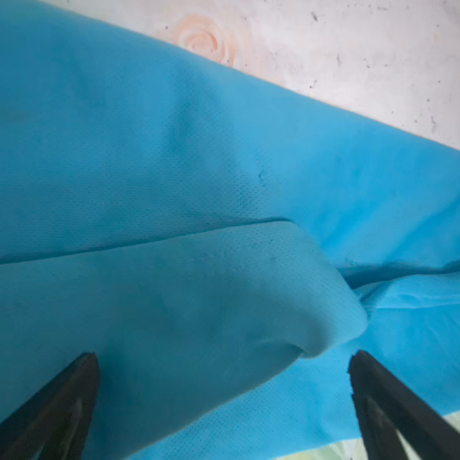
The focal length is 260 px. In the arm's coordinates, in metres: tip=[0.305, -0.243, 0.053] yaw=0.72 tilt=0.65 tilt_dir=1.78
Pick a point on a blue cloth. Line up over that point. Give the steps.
Blue cloth: pixel (56, 138)
Going straight down, the gripper lands at: (197, 336)
Offset right in the image ≈ -0.063 m
Offset up in the image ≈ 0.084 m
Image right, in the arm's axes = (cos(yaw), sin(yaw)) = (cos(0.72), sin(0.72)) = (0.752, 0.659)
Image up, in the arm's axes = (-sin(yaw), cos(yaw)) = (-0.659, 0.752)
Move = offset right × image right + offset up × image up = -0.063 × (0.752, 0.659) + 0.084 × (-0.659, 0.752) = (-0.103, 0.022) m
New position = tip + move = (0.305, -0.243) + (-0.103, 0.022) = (0.202, -0.221) m
Length of the move = √((-0.103)² + 0.022²) = 0.105 m
Lined up before moving (within 0.02 m)? 0.105 ≥ 0.02, so no
